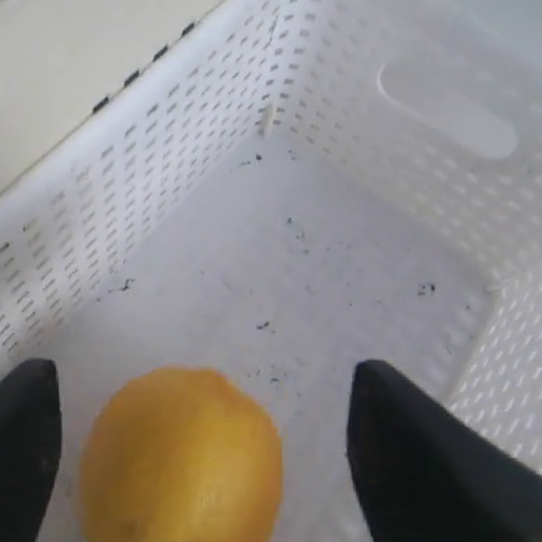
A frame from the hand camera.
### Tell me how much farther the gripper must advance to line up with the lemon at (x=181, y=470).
0.029 m

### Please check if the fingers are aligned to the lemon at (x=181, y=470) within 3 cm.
nope

